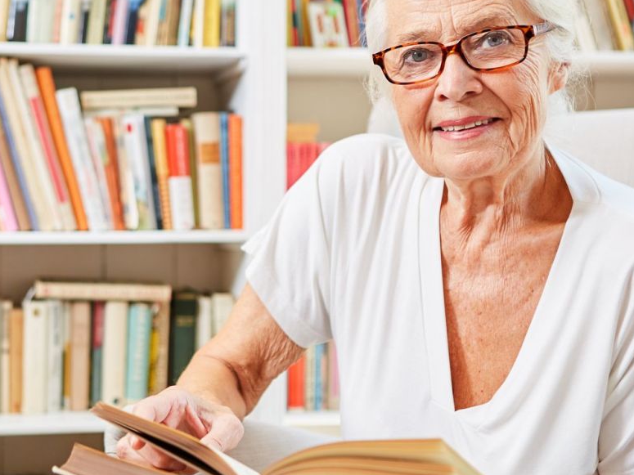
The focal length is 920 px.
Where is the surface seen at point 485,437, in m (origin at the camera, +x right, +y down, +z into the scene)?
(0.17, 0.21, 0.99)

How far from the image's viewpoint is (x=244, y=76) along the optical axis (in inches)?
74.3

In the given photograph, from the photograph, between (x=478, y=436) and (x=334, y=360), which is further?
(x=334, y=360)

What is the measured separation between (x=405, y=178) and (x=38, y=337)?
1.00 m

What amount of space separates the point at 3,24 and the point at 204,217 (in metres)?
0.56

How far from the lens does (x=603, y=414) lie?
3.12ft

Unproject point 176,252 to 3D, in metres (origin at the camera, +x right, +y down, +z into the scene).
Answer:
(-0.33, 0.03, 2.11)

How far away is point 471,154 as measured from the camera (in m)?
0.94

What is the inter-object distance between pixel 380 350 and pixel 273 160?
83cm

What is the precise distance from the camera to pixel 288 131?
6.33 feet

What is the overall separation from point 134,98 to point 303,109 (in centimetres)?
45

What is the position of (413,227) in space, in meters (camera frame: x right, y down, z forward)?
(0.11, -0.01, 1.08)

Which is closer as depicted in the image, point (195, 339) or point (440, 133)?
point (440, 133)

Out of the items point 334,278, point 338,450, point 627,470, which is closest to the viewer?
point 338,450

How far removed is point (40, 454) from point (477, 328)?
4.39 ft

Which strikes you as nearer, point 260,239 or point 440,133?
point 440,133

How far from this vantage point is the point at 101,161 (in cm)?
182

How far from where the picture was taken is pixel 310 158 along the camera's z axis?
6.27 ft

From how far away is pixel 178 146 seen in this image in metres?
1.85

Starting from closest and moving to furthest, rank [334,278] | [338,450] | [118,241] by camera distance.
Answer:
[338,450] → [334,278] → [118,241]

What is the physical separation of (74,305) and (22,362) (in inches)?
6.1

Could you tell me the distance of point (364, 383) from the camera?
1.09 meters

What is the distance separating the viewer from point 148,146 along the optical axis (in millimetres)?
1854
